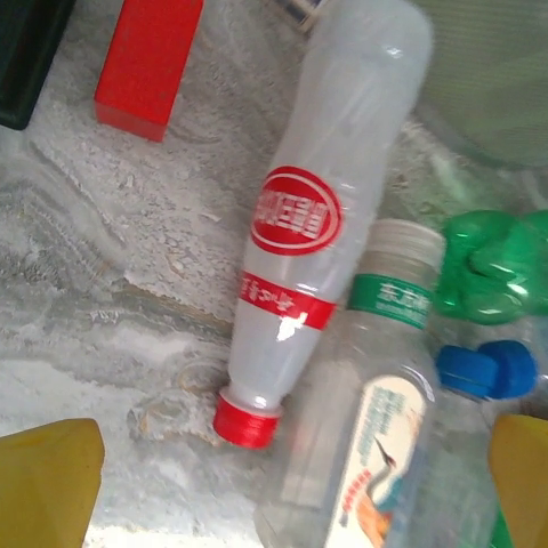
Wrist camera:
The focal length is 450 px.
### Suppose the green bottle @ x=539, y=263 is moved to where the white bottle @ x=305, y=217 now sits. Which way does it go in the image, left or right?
Left.

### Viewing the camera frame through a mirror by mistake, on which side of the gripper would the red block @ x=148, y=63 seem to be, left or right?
Right.

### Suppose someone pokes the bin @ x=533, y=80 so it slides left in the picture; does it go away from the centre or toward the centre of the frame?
Toward the centre.

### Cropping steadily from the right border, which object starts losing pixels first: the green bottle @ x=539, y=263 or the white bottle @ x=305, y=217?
The green bottle.

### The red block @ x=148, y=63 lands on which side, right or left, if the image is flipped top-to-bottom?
Left.

